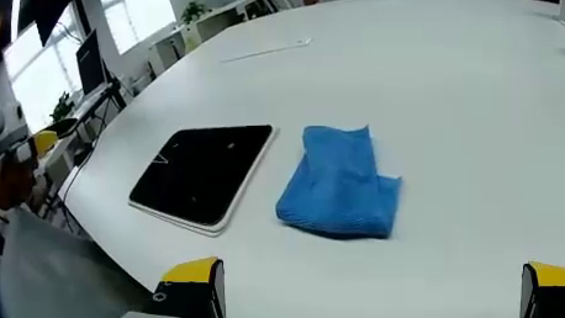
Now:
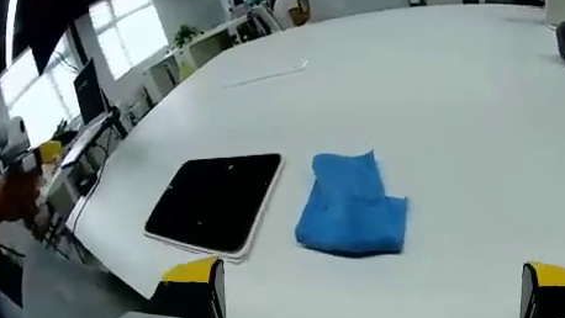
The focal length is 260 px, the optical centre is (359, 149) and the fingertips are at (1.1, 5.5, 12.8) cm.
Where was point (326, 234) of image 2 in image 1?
[310, 212]
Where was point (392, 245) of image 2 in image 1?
[380, 229]
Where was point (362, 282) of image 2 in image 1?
[345, 267]
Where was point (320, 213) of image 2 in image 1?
[306, 189]
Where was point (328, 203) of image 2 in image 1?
[316, 179]
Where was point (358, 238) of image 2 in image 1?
[344, 218]
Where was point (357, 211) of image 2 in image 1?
[346, 189]
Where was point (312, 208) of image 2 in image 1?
[298, 184]
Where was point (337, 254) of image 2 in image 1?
[321, 235]
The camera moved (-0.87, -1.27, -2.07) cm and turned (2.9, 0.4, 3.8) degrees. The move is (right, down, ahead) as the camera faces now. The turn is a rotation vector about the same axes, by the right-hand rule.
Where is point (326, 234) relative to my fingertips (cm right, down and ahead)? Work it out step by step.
Match in image 1: (310, 212)
Lens distortion: small
Corrected for the turn = (310, 212) rotated by (-2.9, -0.4, -3.8) degrees = (312, 229)
Parallax in x = 312 - 326 = -14 px
Pixels from centre = 312 - 359 = -47 px
Depth = (focal length · move right - pixels from centre · move ahead) / parallax = (260 · (-0.87) - (-47) · (-2.07)) / (-14) = (-226.2 - 97.29) / (-14) = -323.49 / (-14) = 23.1 cm
Right of the camera ≈ -3.1 cm
Down from the camera ≈ 7.9 cm
Offset = (right, down, depth) - fingertips = (-3.1, 7.9, 23.1) - (1.1, 5.5, 12.8) = (-4.2, 2.4, 10.3) cm
If I closed now, would that point be between the fingertips? no
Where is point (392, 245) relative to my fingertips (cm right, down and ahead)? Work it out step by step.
Match in image 1: (380, 229)
Lens distortion: small
Corrected for the turn = (380, 229) rotated by (-2.9, -0.4, -3.8) degrees = (384, 242)
Parallax in x = 384 - 392 = -8 px, too small to triangulate
Estimated depth ≈ 21.4 cm
Right of the camera ≈ 2.9 cm
Down from the camera ≈ 8.4 cm
Offset = (right, down, depth) - fingertips = (2.9, 8.4, 21.4) - (1.1, 5.5, 12.8) = (1.8, 2.9, 8.6) cm
If I closed now, would that point be between the fingertips? no
